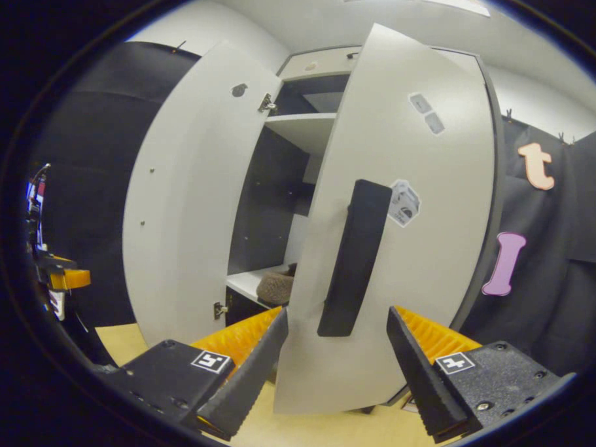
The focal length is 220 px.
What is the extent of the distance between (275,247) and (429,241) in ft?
1.718

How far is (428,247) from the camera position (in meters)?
0.214

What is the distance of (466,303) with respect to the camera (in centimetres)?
19.5

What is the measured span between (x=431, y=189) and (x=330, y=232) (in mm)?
137

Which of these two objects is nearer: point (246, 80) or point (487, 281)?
point (246, 80)

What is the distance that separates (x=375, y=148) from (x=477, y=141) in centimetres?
15.6

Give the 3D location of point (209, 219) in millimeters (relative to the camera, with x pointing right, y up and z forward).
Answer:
(-191, 10, 420)

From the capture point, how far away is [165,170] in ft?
0.995

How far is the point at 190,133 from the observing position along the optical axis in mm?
319

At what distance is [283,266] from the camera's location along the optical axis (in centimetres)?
70.7

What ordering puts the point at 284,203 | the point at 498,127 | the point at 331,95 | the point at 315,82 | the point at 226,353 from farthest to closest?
the point at 284,203 → the point at 331,95 → the point at 315,82 → the point at 498,127 → the point at 226,353

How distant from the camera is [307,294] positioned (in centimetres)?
25.0

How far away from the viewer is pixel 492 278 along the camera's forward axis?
0.563 m

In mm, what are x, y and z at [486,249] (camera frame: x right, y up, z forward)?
(242, -38, 188)

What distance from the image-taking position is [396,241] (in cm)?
22.4

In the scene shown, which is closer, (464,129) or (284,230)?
(464,129)

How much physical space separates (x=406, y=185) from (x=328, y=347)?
0.269 metres

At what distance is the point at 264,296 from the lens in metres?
0.408

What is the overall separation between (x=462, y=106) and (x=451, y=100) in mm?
19

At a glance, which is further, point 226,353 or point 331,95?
point 331,95

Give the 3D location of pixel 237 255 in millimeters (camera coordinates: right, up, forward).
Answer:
(-160, -93, 528)

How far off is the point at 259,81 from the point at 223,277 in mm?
545

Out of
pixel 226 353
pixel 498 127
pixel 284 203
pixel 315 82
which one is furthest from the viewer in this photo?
pixel 284 203
